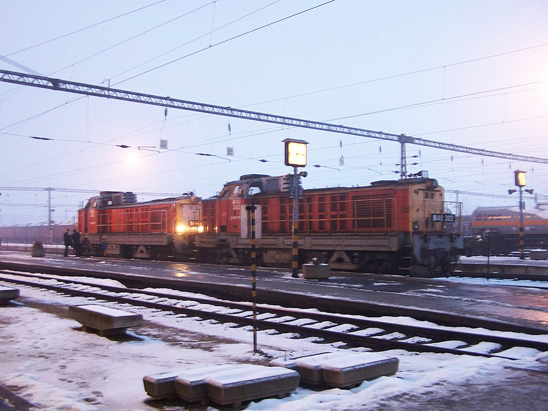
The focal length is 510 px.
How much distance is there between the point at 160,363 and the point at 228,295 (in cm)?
687

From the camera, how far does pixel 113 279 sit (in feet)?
58.3

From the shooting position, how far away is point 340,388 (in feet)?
17.5

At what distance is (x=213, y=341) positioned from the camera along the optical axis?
26.5ft

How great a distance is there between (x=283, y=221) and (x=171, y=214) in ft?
26.9

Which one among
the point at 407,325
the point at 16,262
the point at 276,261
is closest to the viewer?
the point at 407,325

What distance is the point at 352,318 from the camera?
9.36 metres

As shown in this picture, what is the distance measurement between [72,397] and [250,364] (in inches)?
85.4

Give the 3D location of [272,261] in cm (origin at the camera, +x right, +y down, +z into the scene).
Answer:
(-6, 232, 2116)

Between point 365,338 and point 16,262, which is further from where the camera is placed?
point 16,262

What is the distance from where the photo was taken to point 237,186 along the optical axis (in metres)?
23.0

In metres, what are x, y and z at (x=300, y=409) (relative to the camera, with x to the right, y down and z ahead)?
(0.24, 1.87, 4.66)

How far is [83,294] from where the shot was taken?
14.0 meters

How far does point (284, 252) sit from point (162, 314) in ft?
34.0

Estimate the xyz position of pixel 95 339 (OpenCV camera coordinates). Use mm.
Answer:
(-2872, 2150, 8156)

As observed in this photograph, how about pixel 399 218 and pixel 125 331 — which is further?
pixel 399 218

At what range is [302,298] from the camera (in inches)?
455

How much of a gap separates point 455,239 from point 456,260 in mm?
735

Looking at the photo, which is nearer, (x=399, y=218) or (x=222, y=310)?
(x=222, y=310)

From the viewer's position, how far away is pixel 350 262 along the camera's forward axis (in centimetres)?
1839

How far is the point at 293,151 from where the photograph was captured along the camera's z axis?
16.9 metres

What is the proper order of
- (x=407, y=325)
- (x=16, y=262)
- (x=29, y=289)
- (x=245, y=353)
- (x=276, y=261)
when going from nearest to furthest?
1. (x=245, y=353)
2. (x=407, y=325)
3. (x=29, y=289)
4. (x=276, y=261)
5. (x=16, y=262)

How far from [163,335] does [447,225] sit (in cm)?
1253
